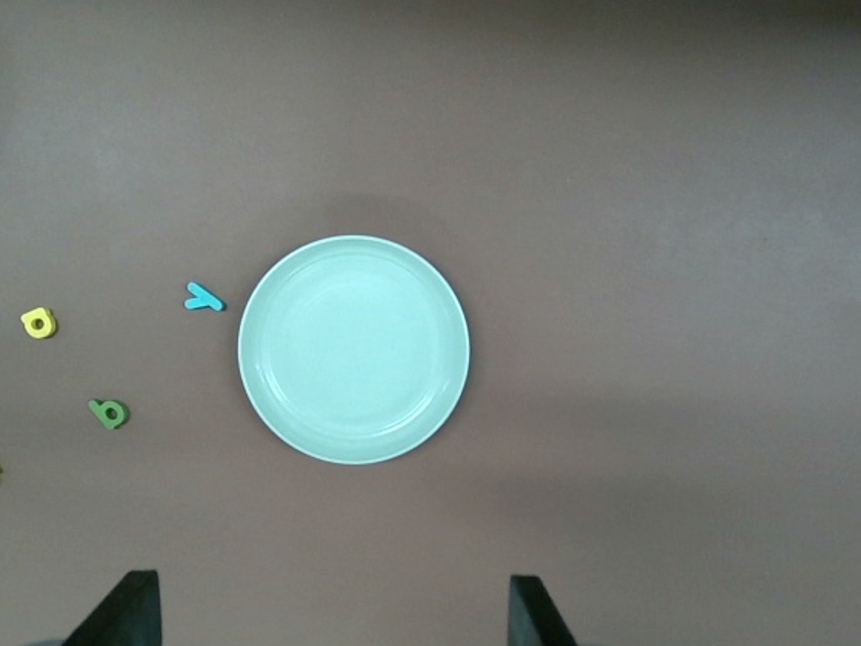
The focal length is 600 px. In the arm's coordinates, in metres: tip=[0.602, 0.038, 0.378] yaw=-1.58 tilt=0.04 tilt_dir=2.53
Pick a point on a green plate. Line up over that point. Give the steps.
Green plate: pixel (355, 348)
Where the gripper would land: (373, 374)
Error right in the image ≈ -0.015 m
Error up in the image ≈ 0.024 m
Image right, in the arm's axes = (cos(yaw), sin(yaw)) = (cos(-1.58), sin(-1.58)) = (-0.009, -1.000)
Image up, in the arm's axes = (-sin(yaw), cos(yaw)) = (1.000, -0.009)
Move = error right × image right + error up × image up = -0.015 × (-0.009, -1.000) + 0.024 × (1.000, -0.009) = (0.024, 0.015) m
Target = tip + move = (0.602, 0.038) + (0.024, 0.015) = (0.626, 0.053) m
Length of the move = √(0.024² + 0.015²) = 0.028 m
Already lined up (within 0.02 m)? 0.028 ≥ 0.02, so no
